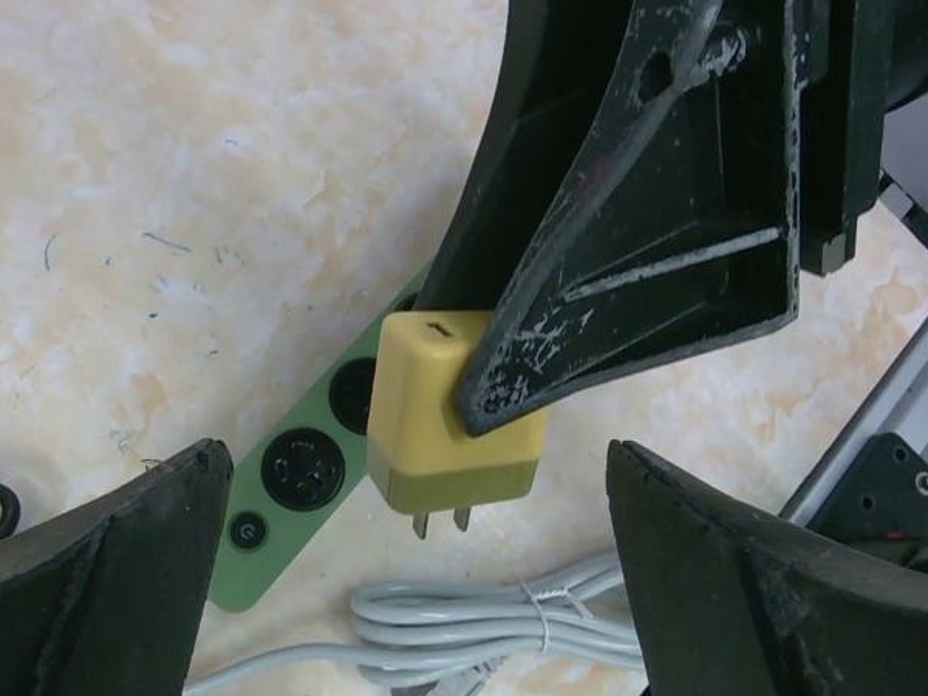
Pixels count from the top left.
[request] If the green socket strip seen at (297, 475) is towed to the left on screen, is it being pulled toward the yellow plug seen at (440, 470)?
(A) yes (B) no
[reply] B
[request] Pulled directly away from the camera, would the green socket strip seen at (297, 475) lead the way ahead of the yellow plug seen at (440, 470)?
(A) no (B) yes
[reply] B
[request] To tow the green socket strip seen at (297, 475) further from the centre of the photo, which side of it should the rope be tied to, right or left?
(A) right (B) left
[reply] B
